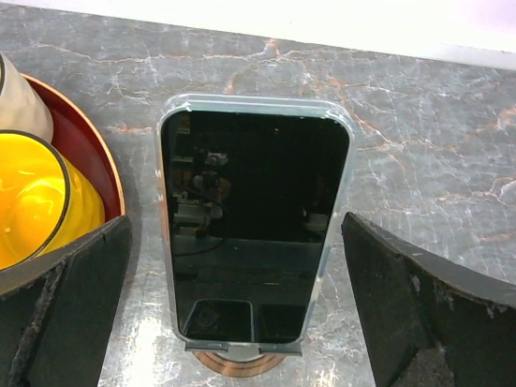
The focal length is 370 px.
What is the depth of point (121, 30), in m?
0.35
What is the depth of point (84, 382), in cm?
10.7
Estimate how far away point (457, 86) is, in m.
0.35
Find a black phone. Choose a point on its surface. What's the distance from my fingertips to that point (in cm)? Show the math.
Where the fingertips would meet: pixel (237, 225), depth ≈ 14.9 cm
Black phone: pixel (253, 178), depth ≈ 14.2 cm
Ahead = object depth - fingertip depth = 14.2 - 14.9 = -0.7 cm
Right of the fingertips ≈ 0.6 cm
Down from the fingertips ≈ -1.9 cm
Distance = √(ahead² + right² + down²) = √((-0.7)² + 0.6² + (-1.9)²) = 2.1 cm
